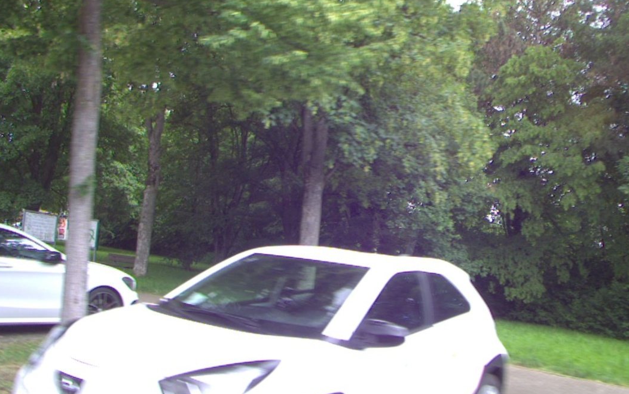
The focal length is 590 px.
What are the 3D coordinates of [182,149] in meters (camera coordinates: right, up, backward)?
(-6.43, 2.12, -29.83)

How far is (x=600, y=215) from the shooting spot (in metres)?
21.1

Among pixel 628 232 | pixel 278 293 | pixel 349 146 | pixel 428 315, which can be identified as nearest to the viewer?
pixel 428 315

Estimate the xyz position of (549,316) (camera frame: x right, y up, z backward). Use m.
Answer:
(9.97, -4.82, -23.98)

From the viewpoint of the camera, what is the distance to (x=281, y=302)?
16.3ft

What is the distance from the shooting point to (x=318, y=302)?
15.6 feet

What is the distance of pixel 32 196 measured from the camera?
999 inches

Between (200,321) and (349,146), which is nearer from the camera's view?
(200,321)

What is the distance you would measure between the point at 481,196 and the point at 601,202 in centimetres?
452

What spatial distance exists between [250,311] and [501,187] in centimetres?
1950

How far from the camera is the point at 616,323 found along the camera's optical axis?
69.1 ft

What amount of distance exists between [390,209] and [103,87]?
13808mm

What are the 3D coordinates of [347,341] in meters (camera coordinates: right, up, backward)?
(0.18, -0.74, -3.10)

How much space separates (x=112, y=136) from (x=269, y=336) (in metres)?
25.9

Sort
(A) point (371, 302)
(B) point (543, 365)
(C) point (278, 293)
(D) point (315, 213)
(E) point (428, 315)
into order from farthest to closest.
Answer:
1. (D) point (315, 213)
2. (B) point (543, 365)
3. (C) point (278, 293)
4. (E) point (428, 315)
5. (A) point (371, 302)

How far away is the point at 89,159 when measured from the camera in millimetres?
5816

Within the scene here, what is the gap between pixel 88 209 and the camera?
5770 millimetres

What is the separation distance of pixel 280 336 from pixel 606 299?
2195 centimetres

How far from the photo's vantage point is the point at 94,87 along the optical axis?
5.84 m

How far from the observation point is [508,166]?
2294 cm

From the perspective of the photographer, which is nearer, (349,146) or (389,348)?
(389,348)

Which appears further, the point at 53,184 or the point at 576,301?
the point at 53,184

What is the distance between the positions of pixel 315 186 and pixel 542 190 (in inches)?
599
